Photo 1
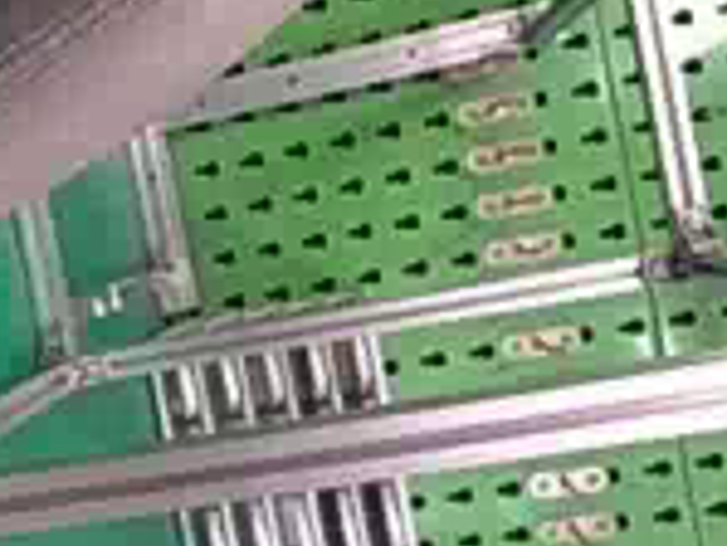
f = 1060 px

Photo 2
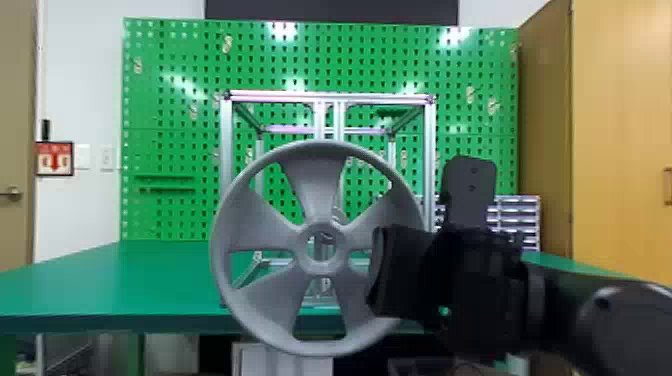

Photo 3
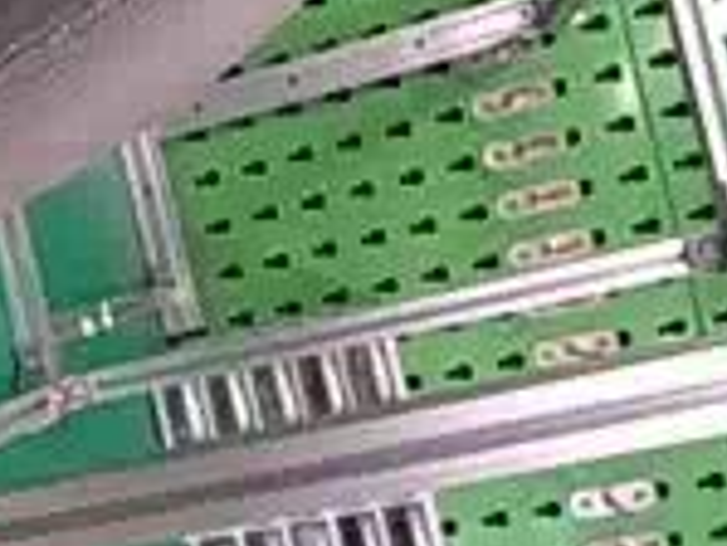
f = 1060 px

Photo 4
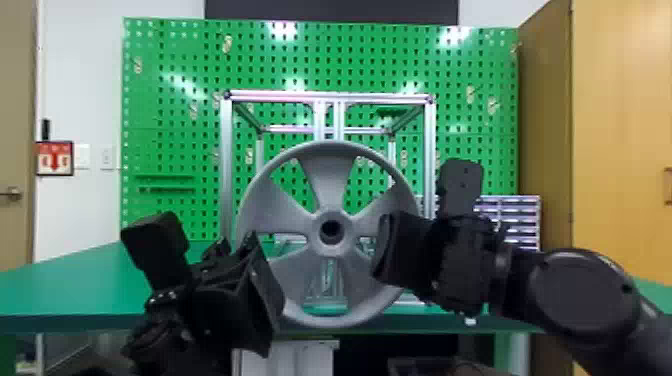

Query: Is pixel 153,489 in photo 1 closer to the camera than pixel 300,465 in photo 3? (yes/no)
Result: No.
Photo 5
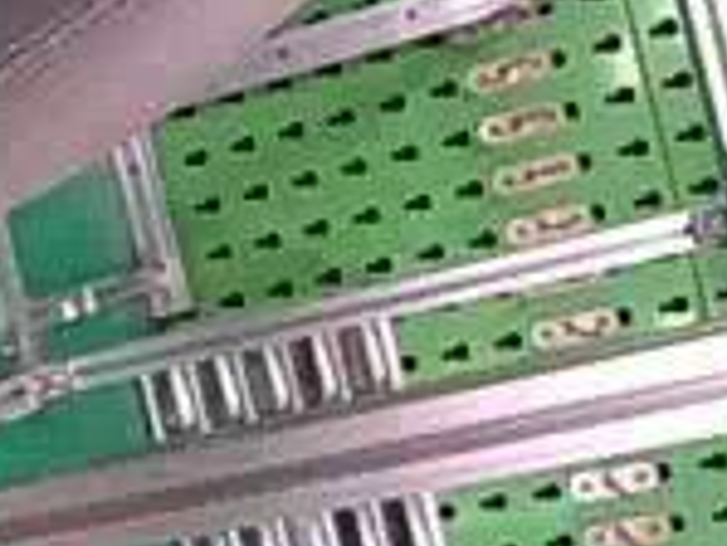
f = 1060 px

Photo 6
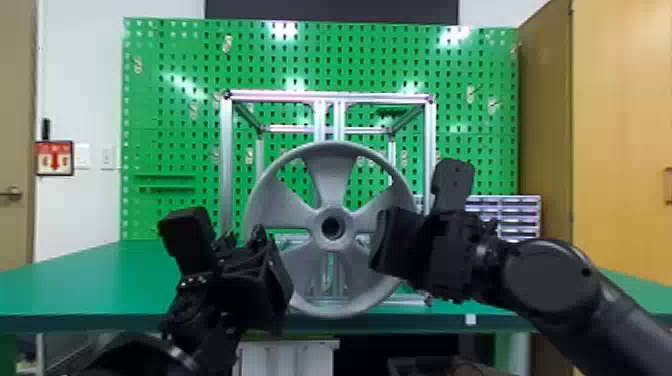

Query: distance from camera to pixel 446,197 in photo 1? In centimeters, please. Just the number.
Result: 116.8
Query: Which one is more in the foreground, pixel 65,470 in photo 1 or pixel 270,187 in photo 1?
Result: pixel 65,470 in photo 1
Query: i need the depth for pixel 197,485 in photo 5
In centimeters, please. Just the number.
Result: 24.0
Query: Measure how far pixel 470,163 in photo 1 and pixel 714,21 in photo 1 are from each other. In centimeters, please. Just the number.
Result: 27.1
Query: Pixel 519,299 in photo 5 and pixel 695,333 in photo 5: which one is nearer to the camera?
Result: pixel 695,333 in photo 5
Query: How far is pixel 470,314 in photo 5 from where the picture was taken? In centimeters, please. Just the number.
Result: 106.7
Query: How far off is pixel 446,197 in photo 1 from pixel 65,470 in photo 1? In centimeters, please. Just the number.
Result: 85.5
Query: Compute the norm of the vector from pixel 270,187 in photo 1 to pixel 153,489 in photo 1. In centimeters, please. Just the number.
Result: 83.8
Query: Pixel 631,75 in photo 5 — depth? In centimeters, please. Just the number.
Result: 105.3
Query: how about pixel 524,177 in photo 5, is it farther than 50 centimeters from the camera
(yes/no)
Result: Yes.
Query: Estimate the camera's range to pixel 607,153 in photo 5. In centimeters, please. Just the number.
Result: 105.7
